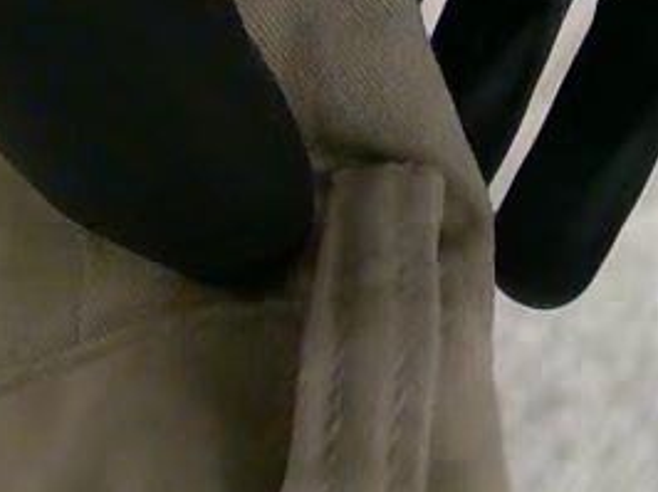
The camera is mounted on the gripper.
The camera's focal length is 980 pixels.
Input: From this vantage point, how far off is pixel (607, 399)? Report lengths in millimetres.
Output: approx. 680 mm
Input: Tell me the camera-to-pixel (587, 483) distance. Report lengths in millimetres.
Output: approx. 669 mm
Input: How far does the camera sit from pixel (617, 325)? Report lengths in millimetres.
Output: approx. 689 mm
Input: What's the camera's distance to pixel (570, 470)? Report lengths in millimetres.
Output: approx. 674 mm
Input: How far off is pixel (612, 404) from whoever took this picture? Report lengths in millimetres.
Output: approx. 678 mm
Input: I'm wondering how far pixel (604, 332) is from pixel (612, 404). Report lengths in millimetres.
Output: approx. 52 mm
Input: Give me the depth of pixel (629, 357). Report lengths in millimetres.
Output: approx. 682 mm
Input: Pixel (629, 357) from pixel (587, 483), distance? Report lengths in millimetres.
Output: approx. 95 mm
